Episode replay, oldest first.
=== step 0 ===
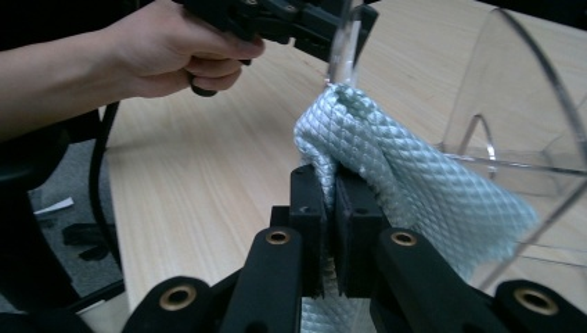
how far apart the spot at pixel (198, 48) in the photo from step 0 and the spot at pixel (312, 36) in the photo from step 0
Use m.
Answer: 0.078 m
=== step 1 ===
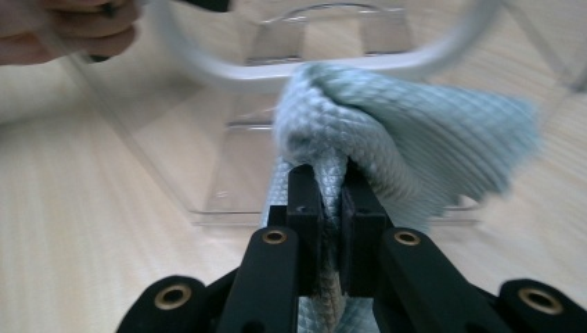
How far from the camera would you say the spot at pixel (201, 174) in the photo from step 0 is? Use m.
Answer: 0.278 m
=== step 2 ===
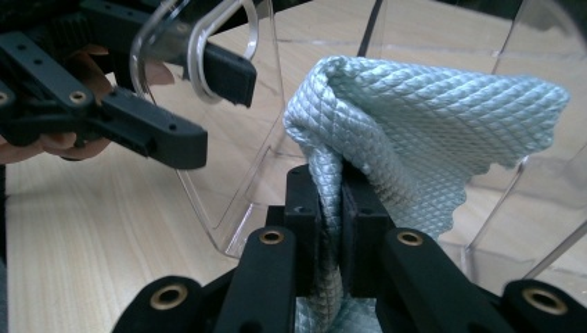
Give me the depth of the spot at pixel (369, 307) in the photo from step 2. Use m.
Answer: 0.089 m
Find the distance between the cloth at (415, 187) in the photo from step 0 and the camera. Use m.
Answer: 0.092 m
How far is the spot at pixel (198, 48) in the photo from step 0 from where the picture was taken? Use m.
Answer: 0.200 m
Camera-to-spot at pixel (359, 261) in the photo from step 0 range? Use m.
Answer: 0.073 m
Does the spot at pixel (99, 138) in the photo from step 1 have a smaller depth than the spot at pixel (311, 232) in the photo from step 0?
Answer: No
